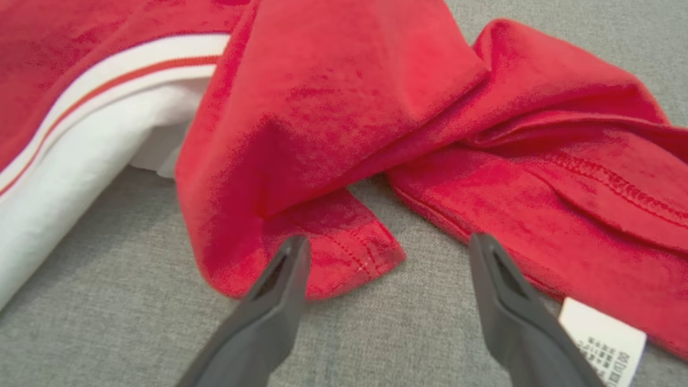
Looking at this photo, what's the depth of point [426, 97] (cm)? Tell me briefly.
Looks like 12.4 centimeters.
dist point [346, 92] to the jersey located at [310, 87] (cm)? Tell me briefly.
About 1.0 centimeters apart.
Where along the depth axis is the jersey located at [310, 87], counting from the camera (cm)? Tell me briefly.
10.8 centimeters or so.
